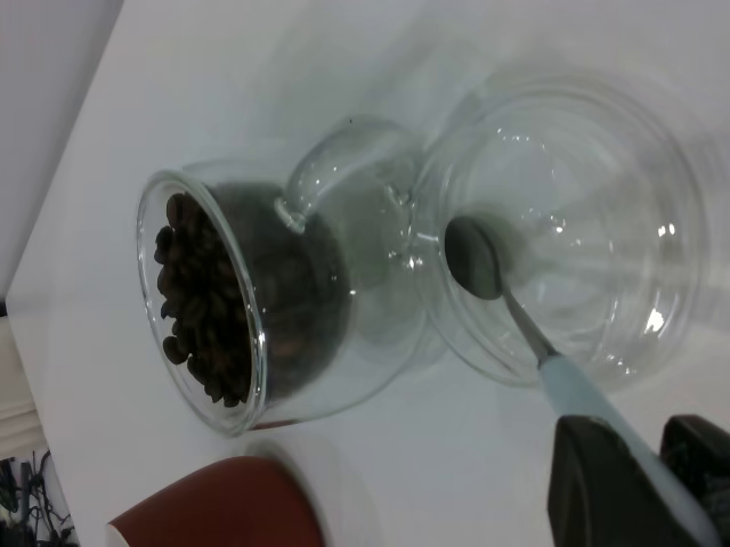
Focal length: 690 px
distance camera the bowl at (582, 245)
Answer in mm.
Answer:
The camera is 192 mm from the bowl at (582, 245).
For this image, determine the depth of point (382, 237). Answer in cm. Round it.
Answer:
Point (382, 237) sits about 23 cm away.
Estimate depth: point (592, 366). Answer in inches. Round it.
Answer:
8 in from the camera.
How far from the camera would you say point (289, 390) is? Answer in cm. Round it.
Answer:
Roughly 20 cm from the viewpoint.
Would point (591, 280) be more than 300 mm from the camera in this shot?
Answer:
No
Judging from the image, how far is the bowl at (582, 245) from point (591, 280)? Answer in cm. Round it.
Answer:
That's roughly 1 cm.
